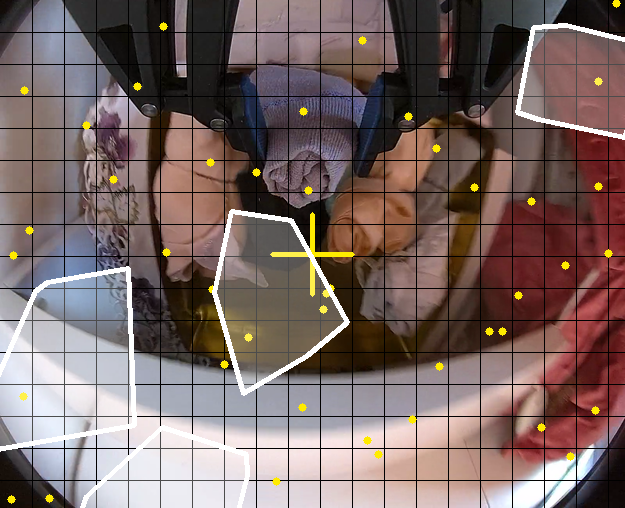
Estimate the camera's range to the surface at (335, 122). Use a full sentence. The surface at (335, 122) appears at a camera distance of 9.1 centimetres.
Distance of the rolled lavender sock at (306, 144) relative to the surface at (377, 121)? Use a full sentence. A string stretched from the surface at (377, 121) to the rolled lavender sock at (306, 144) would measure 2.8 centimetres.
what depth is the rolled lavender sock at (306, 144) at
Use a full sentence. The rolled lavender sock at (306, 144) appears at a camera distance of 8.7 centimetres.
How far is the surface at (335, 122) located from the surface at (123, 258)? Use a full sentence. The 3D distance between the surface at (335, 122) and the surface at (123, 258) comes to 31.5 centimetres.
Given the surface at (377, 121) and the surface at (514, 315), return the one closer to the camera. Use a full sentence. Of the surface at (377, 121) and the surface at (514, 315), the shallower in depth is the surface at (377, 121).
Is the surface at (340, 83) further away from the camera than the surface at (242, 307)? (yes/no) no
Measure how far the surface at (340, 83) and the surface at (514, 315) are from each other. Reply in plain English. Straight-line distance, the surface at (340, 83) to the surface at (514, 315): 33.0 centimetres.
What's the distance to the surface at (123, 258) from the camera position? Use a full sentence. From the viewpoint of this photo, the surface at (123, 258) is 25.2 centimetres away.
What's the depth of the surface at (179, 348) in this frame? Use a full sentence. Measured from the camera, the surface at (179, 348) is 31.7 centimetres away.
